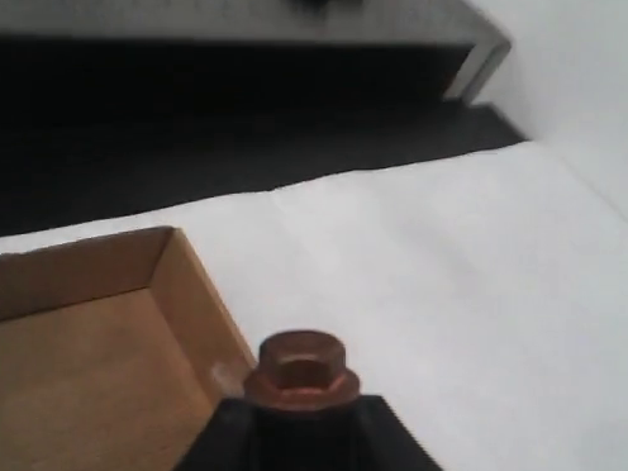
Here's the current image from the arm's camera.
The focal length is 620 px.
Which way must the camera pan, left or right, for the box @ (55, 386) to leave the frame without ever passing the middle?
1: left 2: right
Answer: 2
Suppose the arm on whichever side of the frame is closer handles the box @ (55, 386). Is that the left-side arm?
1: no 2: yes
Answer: 2
